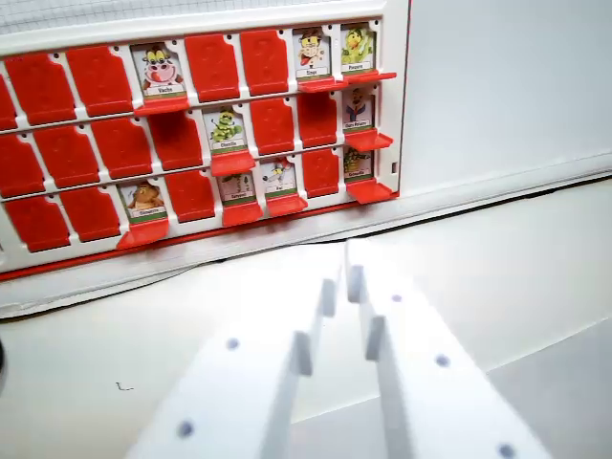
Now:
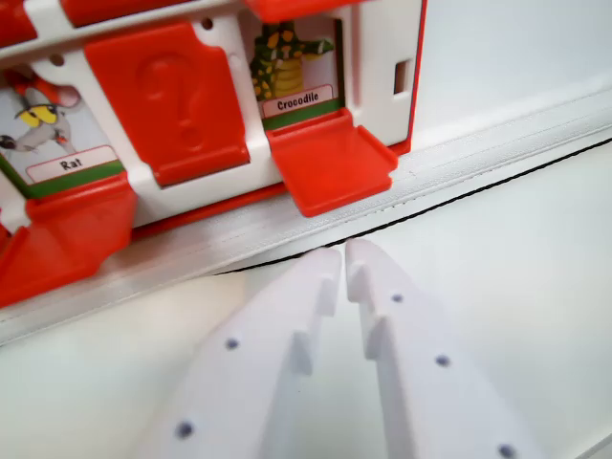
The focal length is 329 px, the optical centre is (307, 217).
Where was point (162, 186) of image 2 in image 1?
[308, 198]
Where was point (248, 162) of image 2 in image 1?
[337, 192]
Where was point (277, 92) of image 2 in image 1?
[349, 170]
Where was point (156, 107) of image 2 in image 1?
[315, 171]
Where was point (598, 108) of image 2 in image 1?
[491, 187]
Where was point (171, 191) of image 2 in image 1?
[311, 200]
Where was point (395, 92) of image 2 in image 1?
[392, 172]
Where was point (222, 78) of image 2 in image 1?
[335, 164]
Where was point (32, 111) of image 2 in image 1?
[276, 169]
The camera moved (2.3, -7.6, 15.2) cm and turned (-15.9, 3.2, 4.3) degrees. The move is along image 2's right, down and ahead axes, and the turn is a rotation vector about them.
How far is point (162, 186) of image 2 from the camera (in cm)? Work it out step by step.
Same point in image 1: (308, 198)
Lens distortion: small
Without the rotation = (308, 198) rotated by (15.9, -3.2, -4.3) degrees = (284, 103)
Shift in x = 284 − 162 = 122 px
Pixels from centre = 284 − 307 = -23 px
Depth = (focal length × move right − pixels from centre × move ahead) ÷ shift = (329 × 2.3 − (-23) × 15.2) ÷ 122 = (756.7 − (-349.6)) ÷ 122 = 1106.3 ÷ 122 = 9.1 cm
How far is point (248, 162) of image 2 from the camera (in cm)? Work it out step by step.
Same point in image 1: (337, 192)
Lens distortion: small
Without the rotation = (337, 192) rotated by (15.9, -3.2, -4.3) degrees = (314, 94)
Shift in y = 94 − 162 = -68 px
Pixels from centre = 94 − 217 = -123 px
Depth = (focal length × move down − pixels from centre × move ahead) ÷ shift = (329 × (-7.6) − (-123) × 15.2) ÷ (-68) = (-2500.4 − (-1869.6)) ÷ (-68) = -630.8 ÷ (-68) = 9.3 cm
